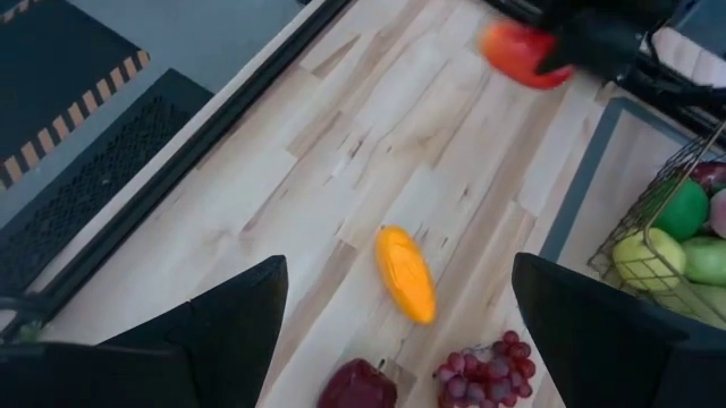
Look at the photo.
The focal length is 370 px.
Distance from the fingertips to the dark red fruit at pixel (511,338): 39 cm.
